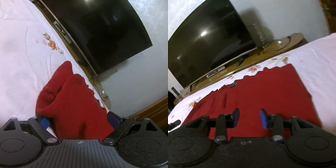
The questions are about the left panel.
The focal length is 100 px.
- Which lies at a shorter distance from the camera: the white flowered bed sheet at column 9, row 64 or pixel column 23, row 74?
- the white flowered bed sheet at column 9, row 64
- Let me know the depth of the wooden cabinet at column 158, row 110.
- 119.7 cm
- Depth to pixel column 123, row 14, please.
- 63.9 cm
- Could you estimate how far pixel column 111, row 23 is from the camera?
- 69.3 cm
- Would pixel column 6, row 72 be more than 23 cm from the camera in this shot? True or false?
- false
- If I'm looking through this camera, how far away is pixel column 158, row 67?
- 106.4 cm
